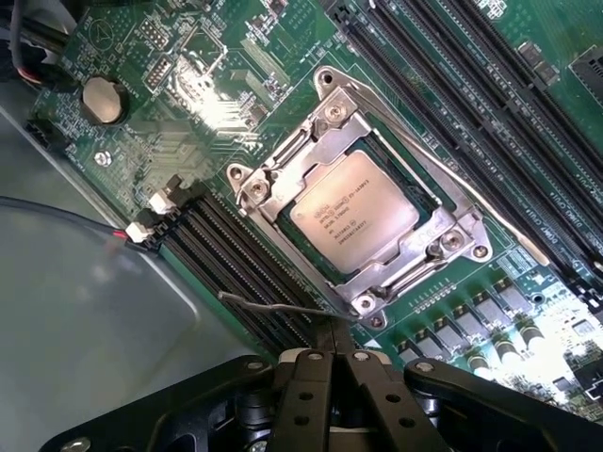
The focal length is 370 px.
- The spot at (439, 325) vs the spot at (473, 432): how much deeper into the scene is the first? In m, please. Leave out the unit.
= 0.080
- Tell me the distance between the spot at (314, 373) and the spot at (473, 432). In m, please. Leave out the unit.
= 0.041
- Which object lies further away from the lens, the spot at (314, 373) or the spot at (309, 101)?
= spot at (309, 101)
